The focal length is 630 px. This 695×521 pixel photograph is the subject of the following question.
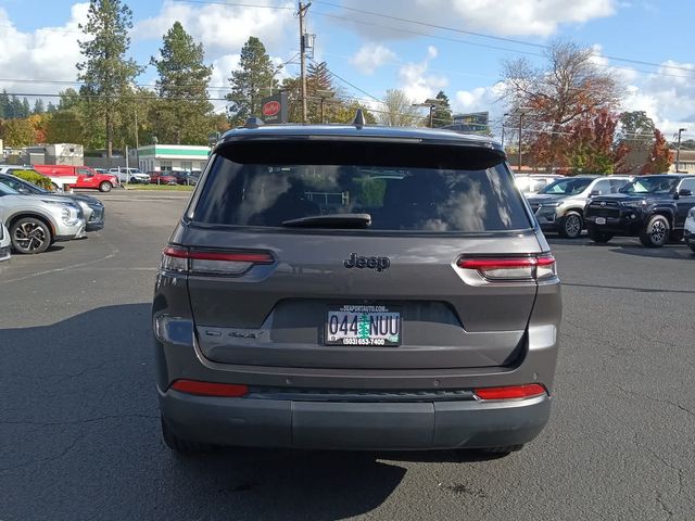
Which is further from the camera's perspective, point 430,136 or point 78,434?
point 78,434

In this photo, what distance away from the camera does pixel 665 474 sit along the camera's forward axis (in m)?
3.62

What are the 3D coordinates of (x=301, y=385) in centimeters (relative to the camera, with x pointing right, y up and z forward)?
(-21, -57, 286)

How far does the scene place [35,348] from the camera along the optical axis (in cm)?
597

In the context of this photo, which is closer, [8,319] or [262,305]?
[262,305]

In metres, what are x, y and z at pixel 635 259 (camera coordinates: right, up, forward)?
(6.09, 0.01, 13.38)

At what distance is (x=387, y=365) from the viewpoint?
2895 millimetres

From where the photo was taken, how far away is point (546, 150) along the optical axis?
195 ft

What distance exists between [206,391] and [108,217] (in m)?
21.8

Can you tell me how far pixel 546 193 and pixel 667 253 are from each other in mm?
5287

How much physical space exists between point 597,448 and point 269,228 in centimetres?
255

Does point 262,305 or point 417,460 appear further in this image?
point 417,460

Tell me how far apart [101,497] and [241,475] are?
740 millimetres

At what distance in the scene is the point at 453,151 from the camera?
3.21 meters

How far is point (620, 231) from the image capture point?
635 inches

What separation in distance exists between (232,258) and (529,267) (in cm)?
139

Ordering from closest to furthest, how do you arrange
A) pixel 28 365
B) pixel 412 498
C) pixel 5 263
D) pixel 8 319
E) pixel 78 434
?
pixel 412 498
pixel 78 434
pixel 28 365
pixel 8 319
pixel 5 263

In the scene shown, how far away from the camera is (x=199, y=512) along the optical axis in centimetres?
318

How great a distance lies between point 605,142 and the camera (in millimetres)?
51125

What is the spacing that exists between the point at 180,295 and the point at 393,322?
99 cm

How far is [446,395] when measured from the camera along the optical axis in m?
2.93

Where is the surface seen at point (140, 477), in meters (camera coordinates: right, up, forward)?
(-1.15, -1.20, 3.52)

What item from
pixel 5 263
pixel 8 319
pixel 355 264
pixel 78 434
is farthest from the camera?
pixel 5 263
